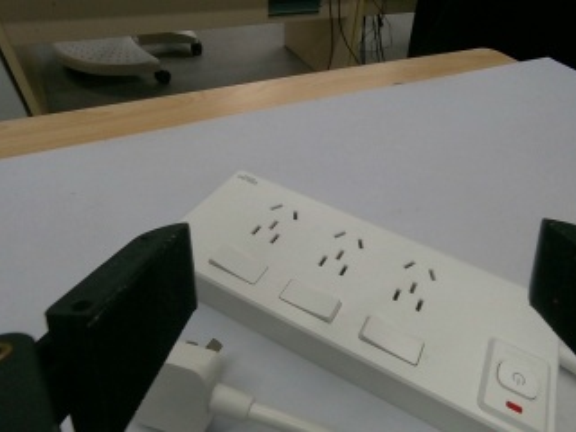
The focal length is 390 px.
- the white plug camera depth: 15.9cm
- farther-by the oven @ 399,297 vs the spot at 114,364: not in frame
- the spot at 441,20 distance from viewpoint: 124.3cm
